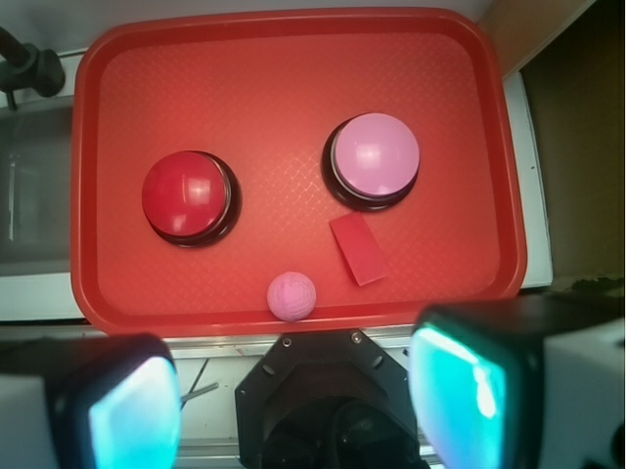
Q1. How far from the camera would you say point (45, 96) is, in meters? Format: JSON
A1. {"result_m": 0.32}

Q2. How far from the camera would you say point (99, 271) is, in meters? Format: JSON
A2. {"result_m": 0.30}

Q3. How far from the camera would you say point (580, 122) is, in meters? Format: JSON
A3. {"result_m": 0.27}

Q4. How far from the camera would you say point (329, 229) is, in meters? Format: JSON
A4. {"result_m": 0.31}

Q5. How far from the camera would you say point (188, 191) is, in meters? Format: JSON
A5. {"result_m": 0.26}

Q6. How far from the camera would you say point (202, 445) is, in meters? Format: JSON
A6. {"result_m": 0.29}

